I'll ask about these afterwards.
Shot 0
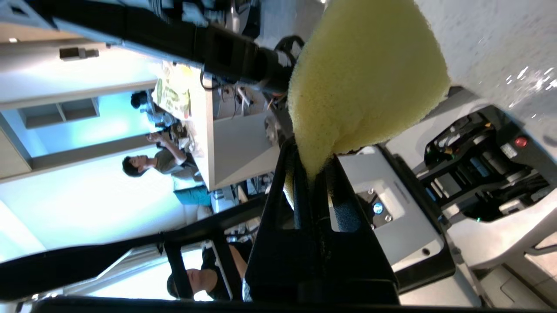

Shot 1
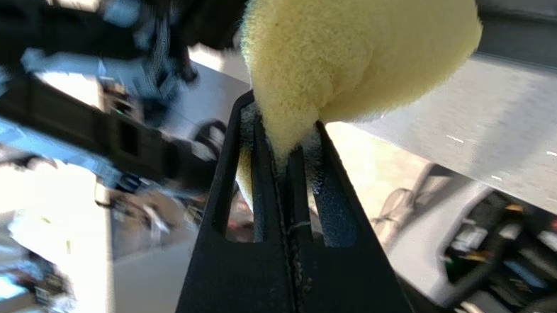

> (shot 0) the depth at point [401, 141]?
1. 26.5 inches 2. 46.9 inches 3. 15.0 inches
2
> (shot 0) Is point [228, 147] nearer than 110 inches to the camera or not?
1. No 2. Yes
2
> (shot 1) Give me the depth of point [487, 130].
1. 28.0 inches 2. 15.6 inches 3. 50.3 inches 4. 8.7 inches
2
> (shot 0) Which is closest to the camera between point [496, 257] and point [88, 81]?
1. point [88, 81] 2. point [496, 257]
2
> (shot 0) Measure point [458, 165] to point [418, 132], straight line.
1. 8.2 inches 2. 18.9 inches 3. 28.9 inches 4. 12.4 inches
1
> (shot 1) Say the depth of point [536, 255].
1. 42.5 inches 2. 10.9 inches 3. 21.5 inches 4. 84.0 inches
1
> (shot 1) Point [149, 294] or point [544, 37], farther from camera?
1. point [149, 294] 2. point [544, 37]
1
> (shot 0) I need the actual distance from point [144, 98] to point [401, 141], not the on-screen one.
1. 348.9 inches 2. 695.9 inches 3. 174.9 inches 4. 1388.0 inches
3
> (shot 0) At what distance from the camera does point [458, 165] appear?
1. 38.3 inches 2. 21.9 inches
1
